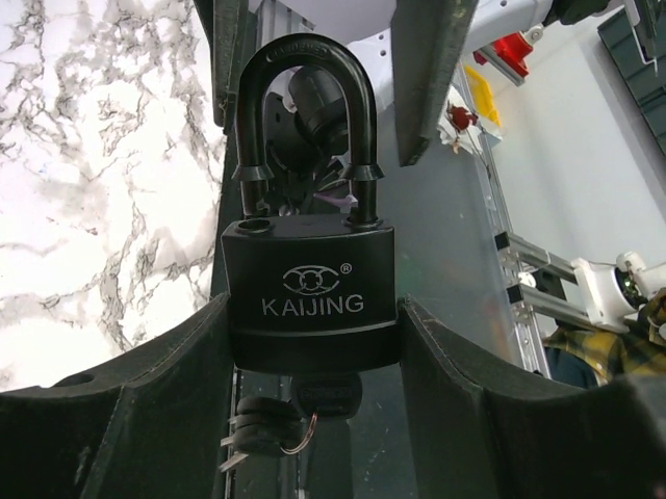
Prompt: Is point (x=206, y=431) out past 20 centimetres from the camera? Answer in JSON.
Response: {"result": false}

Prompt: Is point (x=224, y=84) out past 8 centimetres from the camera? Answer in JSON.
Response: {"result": true}

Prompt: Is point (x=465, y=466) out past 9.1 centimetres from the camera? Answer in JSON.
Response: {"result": false}

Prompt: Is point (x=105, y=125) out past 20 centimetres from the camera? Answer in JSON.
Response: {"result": true}

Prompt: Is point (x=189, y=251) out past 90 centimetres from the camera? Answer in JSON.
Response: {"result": false}

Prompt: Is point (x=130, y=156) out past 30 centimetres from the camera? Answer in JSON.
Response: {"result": true}

